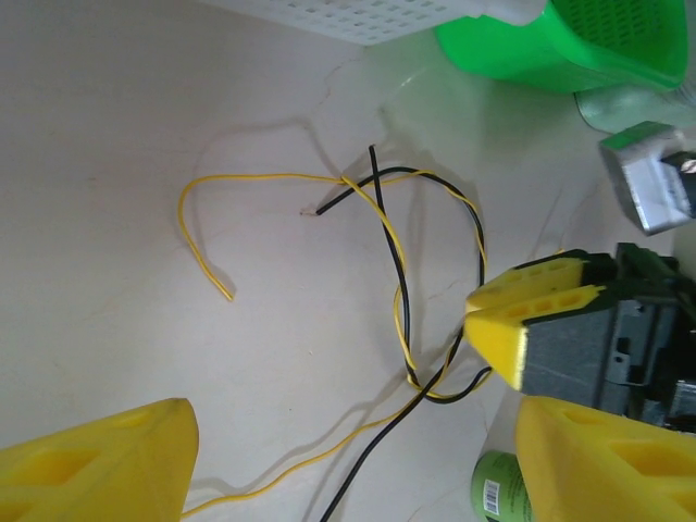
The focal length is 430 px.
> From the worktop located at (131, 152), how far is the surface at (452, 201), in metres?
0.217 metres
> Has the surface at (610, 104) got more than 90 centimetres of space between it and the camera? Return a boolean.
False
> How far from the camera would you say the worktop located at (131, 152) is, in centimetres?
19.4 centimetres
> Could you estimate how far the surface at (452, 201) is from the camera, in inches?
12.6 inches
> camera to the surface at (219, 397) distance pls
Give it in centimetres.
20.5 centimetres
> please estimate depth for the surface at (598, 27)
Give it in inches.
16.4 inches
